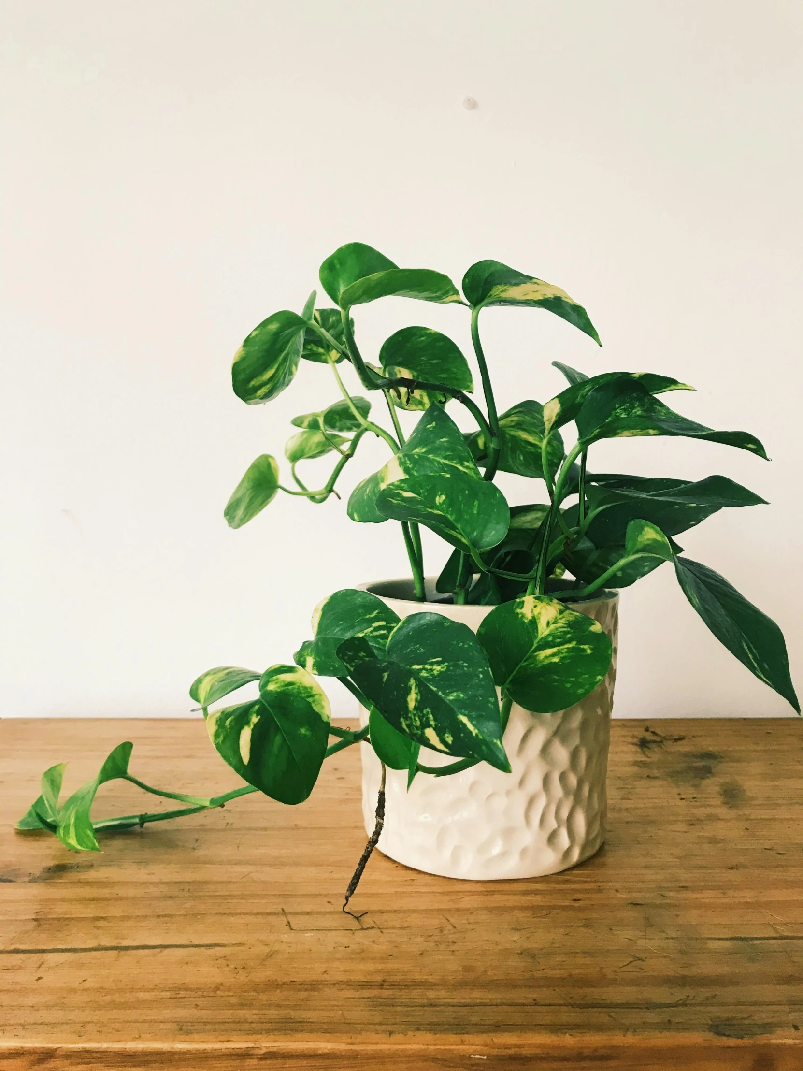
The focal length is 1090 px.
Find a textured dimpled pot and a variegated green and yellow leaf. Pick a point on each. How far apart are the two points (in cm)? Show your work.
Textured dimpled pot: pixel (491, 797), depth ≈ 60.8 cm
Variegated green and yellow leaf: pixel (434, 687), depth ≈ 48.0 cm
Offset in the image plane ≈ 8.7 cm
Depth offset = 60.8 − 48.0 = 12.8 cm
Distance = √(offset in the image plane² + depth offset²) = √(8.7² + 12.8²) = 15.5 cm
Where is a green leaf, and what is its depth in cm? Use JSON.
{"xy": [645, 419], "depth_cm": 53.9}
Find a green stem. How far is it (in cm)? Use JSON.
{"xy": [488, 399], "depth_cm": 59.9}
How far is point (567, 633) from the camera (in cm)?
53.7
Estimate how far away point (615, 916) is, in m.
0.589
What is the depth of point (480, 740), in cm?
45.9
